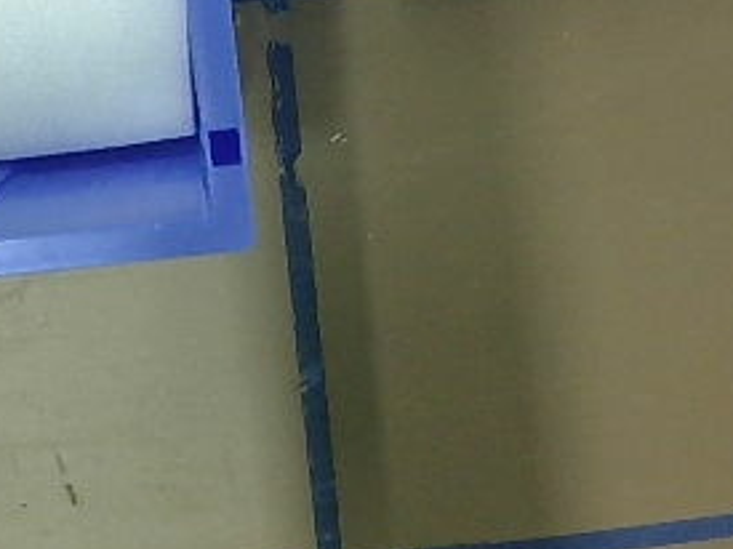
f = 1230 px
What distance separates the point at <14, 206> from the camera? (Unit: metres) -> About 0.369 metres.
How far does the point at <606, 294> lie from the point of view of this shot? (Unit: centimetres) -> About 49.6 centimetres.
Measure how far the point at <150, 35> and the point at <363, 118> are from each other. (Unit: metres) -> About 0.092 metres.
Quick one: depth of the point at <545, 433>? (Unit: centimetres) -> About 50.6 centimetres.
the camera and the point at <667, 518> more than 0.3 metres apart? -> Yes.
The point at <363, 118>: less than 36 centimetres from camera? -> No.
